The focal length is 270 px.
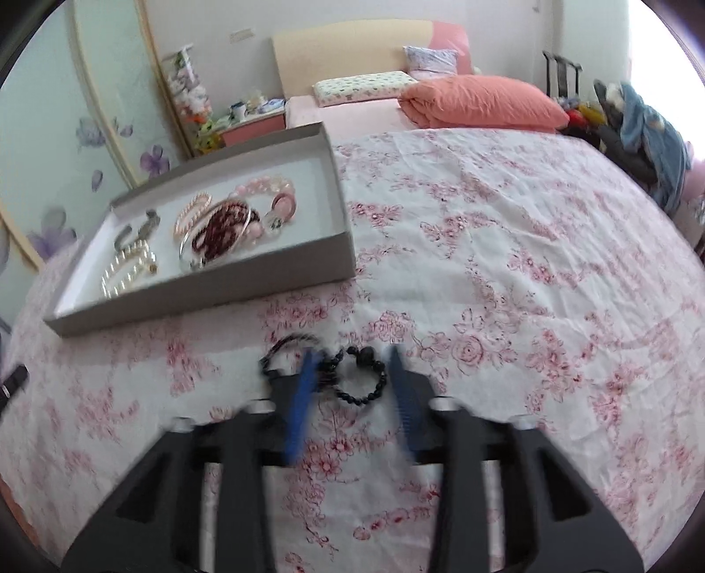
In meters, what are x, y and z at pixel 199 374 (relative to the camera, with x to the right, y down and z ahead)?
(-0.087, 0.050, 0.133)

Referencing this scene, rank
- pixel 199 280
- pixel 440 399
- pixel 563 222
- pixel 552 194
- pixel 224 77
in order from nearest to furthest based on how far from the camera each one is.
pixel 440 399
pixel 199 280
pixel 563 222
pixel 552 194
pixel 224 77

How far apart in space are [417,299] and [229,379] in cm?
11.2

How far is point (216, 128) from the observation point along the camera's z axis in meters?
1.488

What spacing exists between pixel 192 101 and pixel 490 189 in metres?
2.051

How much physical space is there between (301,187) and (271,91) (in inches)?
78.23

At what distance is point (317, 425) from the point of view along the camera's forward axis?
0.112 metres

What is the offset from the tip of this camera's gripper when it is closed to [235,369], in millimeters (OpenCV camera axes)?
(-64, 8, 4)

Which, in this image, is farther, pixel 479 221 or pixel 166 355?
pixel 479 221

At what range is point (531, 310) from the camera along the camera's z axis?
13.1cm

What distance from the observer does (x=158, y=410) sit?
11.9cm

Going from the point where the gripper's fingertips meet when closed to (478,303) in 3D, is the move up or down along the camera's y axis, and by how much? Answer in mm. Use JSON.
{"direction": "up", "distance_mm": 27}

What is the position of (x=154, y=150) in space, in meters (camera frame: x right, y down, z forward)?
(-1.298, -0.892, 1.277)

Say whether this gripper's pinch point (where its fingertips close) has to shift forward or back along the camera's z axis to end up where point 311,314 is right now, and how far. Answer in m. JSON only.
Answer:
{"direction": "forward", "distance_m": 0.021}

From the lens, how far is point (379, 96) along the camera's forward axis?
1.344 metres

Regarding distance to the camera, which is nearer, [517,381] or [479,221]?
[517,381]

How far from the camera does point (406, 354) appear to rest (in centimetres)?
12.9

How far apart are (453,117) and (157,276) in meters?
1.040

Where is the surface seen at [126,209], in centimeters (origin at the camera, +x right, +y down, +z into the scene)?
(-31.6, -10.8, 27.2)

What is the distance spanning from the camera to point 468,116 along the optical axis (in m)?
0.810

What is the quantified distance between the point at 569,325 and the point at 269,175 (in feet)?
0.893

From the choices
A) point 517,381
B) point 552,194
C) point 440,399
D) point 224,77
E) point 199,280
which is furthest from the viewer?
point 224,77

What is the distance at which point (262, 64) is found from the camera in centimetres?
139.8

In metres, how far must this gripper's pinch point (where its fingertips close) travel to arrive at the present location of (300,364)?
0.028

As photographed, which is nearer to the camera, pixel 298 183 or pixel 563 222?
pixel 563 222

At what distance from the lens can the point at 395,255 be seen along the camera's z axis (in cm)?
17.0

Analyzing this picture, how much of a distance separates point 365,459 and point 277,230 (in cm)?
16.2
